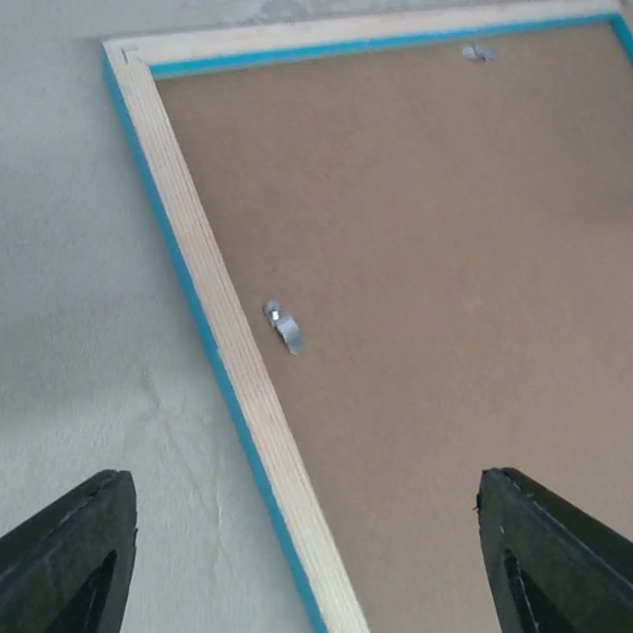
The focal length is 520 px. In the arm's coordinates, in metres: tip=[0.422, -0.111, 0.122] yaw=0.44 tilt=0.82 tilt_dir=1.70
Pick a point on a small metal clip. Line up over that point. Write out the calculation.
Small metal clip: at (278, 317)
Where the gripper would land: (219, 495)
Gap right in the picture ≈ 0.022 m
Gap up in the picture ≈ 0.072 m
Picture right, in the arm's axes = (cos(yaw), sin(yaw)) = (cos(0.44), sin(0.44)) = (0.905, 0.426)
Picture up, in the arm's axes = (-sin(yaw), cos(yaw)) = (-0.426, 0.905)
Move = gap right × picture right + gap up × picture up = 0.022 × (0.905, 0.426) + 0.072 × (-0.426, 0.905) = (-0.011, 0.075) m
New position = tip + move = (0.422, -0.111) + (-0.011, 0.075) = (0.411, -0.036) m
Distance to move = √((-0.011)² + 0.075²) = 0.076 m
Lined up before the move (within 0.02 m)? 0.076 ≥ 0.02, so no
